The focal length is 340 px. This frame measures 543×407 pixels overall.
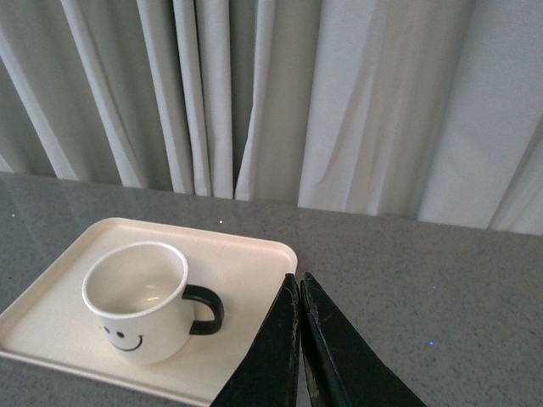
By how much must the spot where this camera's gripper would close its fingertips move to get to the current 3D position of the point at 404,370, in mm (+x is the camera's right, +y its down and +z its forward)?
(121, 137, 226)

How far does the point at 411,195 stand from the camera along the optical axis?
51.7 centimetres

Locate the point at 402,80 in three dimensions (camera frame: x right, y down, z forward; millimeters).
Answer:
(153, -149, 393)

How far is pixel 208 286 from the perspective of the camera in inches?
16.62

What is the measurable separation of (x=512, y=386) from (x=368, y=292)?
0.518 feet

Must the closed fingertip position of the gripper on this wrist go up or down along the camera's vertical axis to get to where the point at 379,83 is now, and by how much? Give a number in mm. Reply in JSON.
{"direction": "up", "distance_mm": 167}

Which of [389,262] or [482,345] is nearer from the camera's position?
[482,345]

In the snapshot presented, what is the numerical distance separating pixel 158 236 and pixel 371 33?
387mm

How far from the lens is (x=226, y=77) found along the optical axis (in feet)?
1.46

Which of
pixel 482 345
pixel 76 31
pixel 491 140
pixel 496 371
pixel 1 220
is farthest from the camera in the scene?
pixel 1 220

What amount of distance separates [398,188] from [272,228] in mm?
199

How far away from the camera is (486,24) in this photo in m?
0.35

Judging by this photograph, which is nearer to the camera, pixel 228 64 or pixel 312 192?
pixel 228 64

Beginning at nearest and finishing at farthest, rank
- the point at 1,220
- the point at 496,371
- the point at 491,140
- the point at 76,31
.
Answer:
1. the point at 496,371
2. the point at 491,140
3. the point at 76,31
4. the point at 1,220

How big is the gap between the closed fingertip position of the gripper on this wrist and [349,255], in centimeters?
38.3

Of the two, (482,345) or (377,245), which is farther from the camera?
(377,245)

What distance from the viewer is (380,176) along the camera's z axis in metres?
0.48

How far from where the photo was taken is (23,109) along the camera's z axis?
569 millimetres

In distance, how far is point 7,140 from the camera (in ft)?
2.01

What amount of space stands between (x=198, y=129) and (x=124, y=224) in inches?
7.39

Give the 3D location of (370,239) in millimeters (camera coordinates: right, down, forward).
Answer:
(145, 47, 497)

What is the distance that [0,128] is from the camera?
0.60 m

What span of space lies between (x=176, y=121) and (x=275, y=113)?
0.15 m

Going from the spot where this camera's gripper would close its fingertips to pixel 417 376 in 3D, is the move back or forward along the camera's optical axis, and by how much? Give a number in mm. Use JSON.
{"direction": "forward", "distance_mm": 221}

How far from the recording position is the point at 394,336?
1.179 feet

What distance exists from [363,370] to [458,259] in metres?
0.46

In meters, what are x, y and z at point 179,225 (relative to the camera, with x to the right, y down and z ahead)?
(-0.144, 0.028, 0.529)
